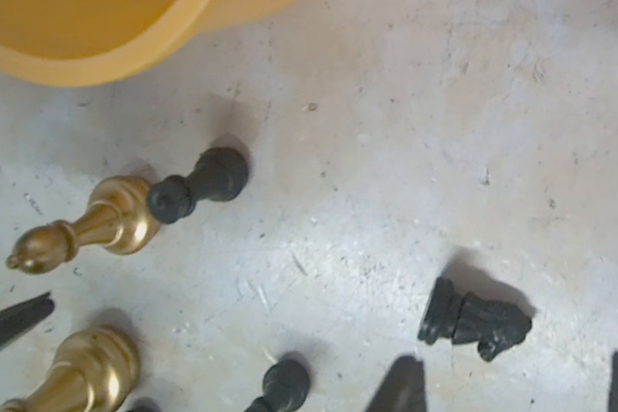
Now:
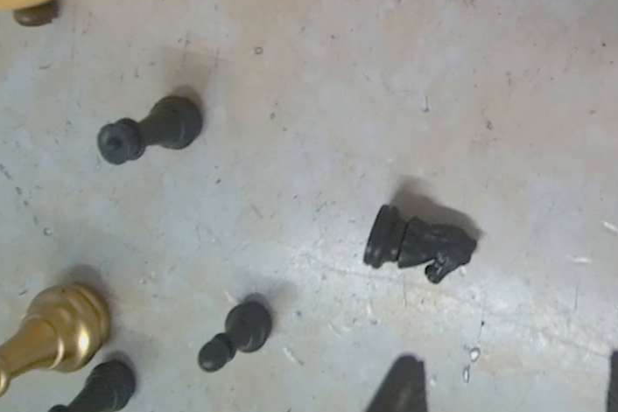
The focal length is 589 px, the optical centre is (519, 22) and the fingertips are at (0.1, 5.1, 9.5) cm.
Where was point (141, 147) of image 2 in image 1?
[191, 204]
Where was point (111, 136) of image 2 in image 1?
[161, 194]
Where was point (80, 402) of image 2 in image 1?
out of view
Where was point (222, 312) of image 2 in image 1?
[259, 369]
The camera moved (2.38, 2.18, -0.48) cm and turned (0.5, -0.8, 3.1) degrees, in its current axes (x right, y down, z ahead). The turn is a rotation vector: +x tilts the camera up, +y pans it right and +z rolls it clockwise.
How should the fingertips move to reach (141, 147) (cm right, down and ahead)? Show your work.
Match in image 1: (191, 204)
Lens distortion: small
Without the rotation = (191, 204) rotated by (-0.5, 0.8, -3.1) degrees = (211, 225)
Parallax in y = 225 - 147 = 78 px
Pixels from centre = 225 - 22 = 203 px
Depth = (focal length * move down - pixels from centre * move ahead) / parallax = (589 * 2.18 - 203 * (-0.48)) / 78 = (1284.02 - (-97.44)) / 78 = 1381.46 / 78 = 17.7 cm
Right of the camera ~ -11.4 cm
Down from the camera ~ 3.5 cm
Offset = (right, down, depth) - fingertips = (-11.4, 3.5, 17.7) - (0.1, 5.1, 9.5) = (-11.5, -1.6, 8.2) cm
Between the fingers? no
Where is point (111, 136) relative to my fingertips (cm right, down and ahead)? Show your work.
Match in image 1: (161, 194)
Lens distortion: small
Without the rotation = (161, 194) rotated by (-0.5, 0.8, -3.1) degrees = (181, 217)
Parallax in y = 217 - 136 = 81 px
Pixels from centre = 217 - 22 = 195 px
Depth = (focal length * move down - pixels from centre * move ahead) / parallax = (589 * 2.18 - 195 * (-0.48)) / 81 = (1284.02 - (-93.6)) / 81 = 1377.62 / 81 = 17.0 cm
Right of the camera ~ -11.8 cm
Down from the camera ~ 3.0 cm
Offset = (right, down, depth) - fingertips = (-11.8, 3.0, 17.0) - (0.1, 5.1, 9.5) = (-11.9, -2.1, 7.5) cm
Between the fingers? no
